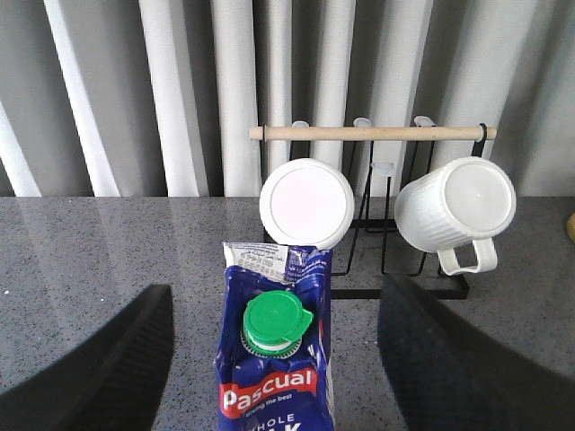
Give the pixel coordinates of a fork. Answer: not visible
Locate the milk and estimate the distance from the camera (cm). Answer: (279, 359), 21.7 cm
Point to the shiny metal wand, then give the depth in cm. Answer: shiny metal wand not found
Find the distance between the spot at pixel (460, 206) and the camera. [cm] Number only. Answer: 39.1
